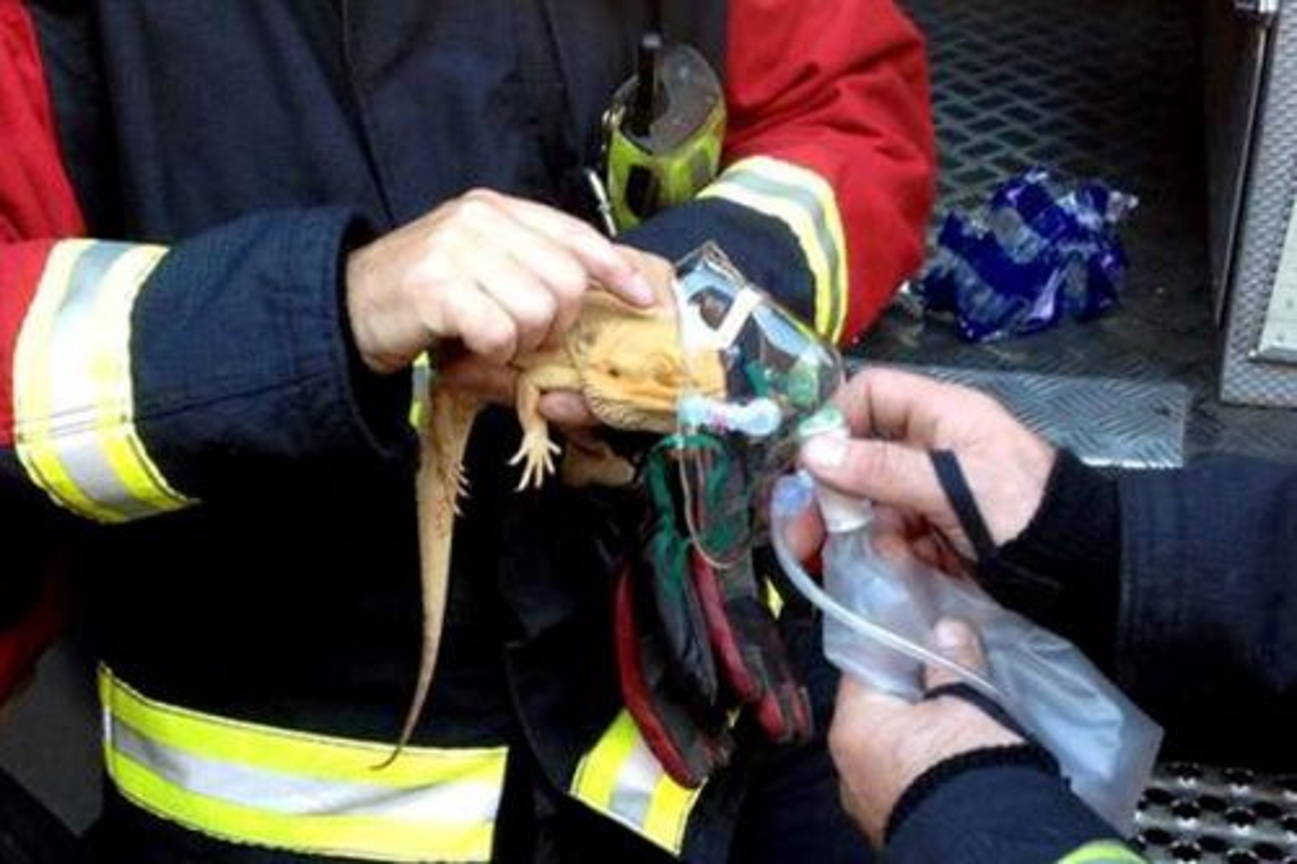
the depth at the bearded dragon lizard?
a: 3.9 m
b: 2.6 m
c: 1.7 m
c
is the jacket cuff near (258, 354) further away than 3 m from cam
a: No
b: Yes
a
Depth to the reflective trim band near (302, 784), please.
a: 1.9 m
b: 3.7 m
c: 1.0 m
d: 0.5 m
a
Camera distance of pixel (940, 333)?
a: 4.0 m
b: 0.9 m
c: 2.4 m
d: 1.4 m
c
